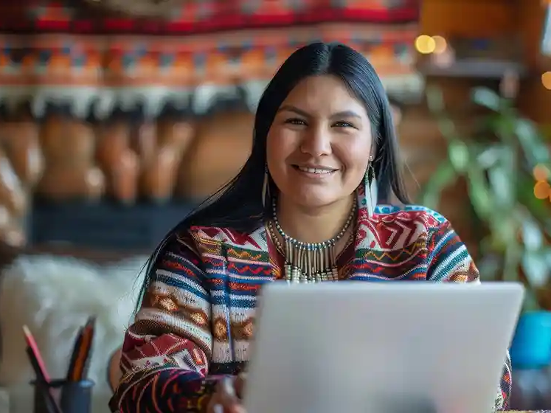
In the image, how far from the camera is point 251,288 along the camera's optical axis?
4.41 feet

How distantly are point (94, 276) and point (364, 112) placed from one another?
121 cm

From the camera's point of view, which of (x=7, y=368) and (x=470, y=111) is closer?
(x=7, y=368)

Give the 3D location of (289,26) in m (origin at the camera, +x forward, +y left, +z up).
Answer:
(3.47, -0.06, 0.72)

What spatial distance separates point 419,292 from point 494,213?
220 cm

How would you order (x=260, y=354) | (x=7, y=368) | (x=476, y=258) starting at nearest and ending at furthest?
(x=260, y=354)
(x=7, y=368)
(x=476, y=258)

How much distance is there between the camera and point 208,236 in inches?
53.8

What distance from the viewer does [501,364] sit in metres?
0.98

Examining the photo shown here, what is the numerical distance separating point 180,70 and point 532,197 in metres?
1.45

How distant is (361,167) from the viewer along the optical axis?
4.50ft

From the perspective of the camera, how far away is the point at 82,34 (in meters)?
3.48

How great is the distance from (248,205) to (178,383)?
41 centimetres

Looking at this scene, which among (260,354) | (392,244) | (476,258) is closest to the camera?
(260,354)

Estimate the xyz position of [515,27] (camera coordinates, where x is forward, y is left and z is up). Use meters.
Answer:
(3.56, -0.99, 0.74)

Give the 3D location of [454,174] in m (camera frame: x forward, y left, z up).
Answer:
(3.20, -0.66, 0.12)

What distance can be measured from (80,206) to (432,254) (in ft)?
7.69

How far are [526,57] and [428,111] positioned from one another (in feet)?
1.43

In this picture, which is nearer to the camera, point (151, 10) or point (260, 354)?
point (260, 354)

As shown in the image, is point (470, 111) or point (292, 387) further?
point (470, 111)

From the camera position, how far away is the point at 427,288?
89cm

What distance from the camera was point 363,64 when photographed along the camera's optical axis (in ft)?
4.50

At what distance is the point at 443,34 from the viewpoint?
345 cm

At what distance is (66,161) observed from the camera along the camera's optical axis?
138 inches
